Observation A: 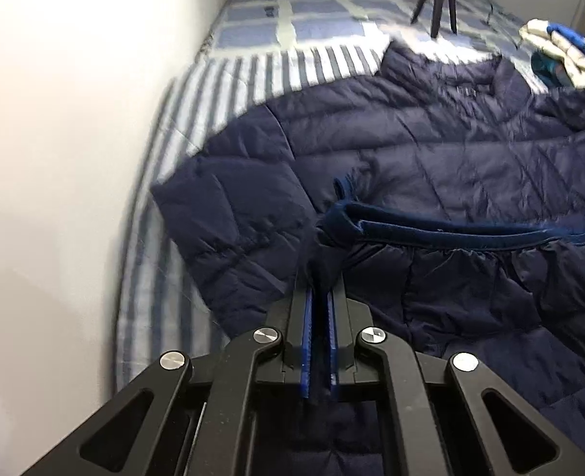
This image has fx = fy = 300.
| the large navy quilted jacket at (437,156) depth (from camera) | 9.0 inches. |
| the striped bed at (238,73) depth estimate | 13.7 inches. |
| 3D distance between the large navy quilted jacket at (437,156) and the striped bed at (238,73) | 10.9 inches. |
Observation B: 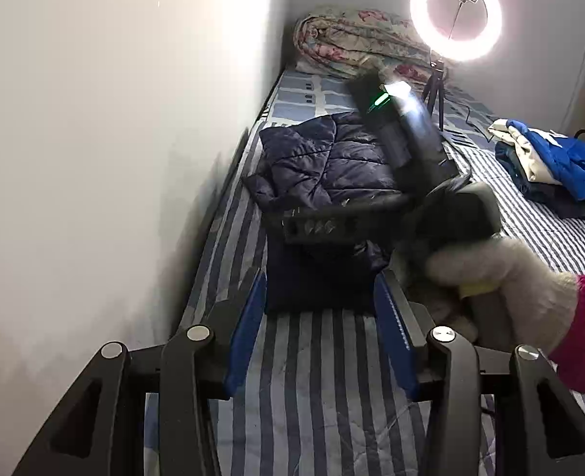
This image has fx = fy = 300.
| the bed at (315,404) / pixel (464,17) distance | 34.4 inches. |
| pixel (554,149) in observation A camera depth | 9.1 inches. |
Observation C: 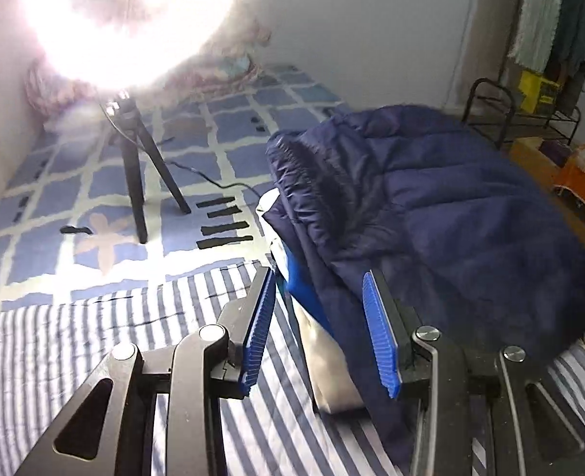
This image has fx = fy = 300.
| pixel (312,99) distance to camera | 33.4 inches. |
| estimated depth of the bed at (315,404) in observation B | 8.6 inches. |
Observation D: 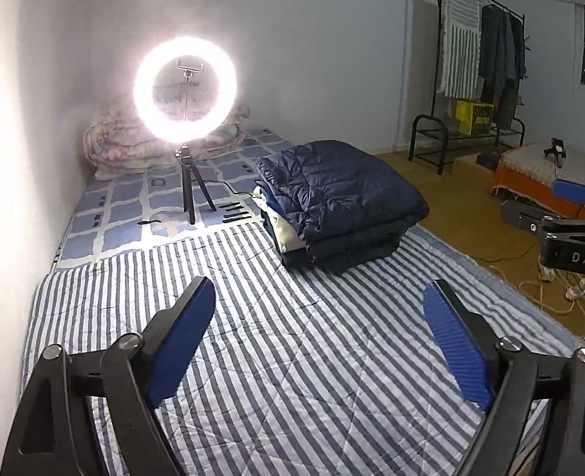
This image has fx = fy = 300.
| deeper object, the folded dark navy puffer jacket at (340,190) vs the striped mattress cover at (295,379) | The folded dark navy puffer jacket. |
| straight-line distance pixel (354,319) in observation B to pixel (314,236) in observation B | 4.8 inches. |
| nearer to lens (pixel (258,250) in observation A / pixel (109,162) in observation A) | Pixel (258,250) in observation A. |
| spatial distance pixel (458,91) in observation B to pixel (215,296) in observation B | 65.9 inches. |
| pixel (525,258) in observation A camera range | 5.5 inches. |
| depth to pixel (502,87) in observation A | 11.5 inches. |
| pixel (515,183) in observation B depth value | 22.0 inches. |
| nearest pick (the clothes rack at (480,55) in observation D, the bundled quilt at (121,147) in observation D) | The bundled quilt. |
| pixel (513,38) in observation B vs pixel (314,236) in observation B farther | Pixel (513,38) in observation B. |
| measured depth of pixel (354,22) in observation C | 44.5 inches. |
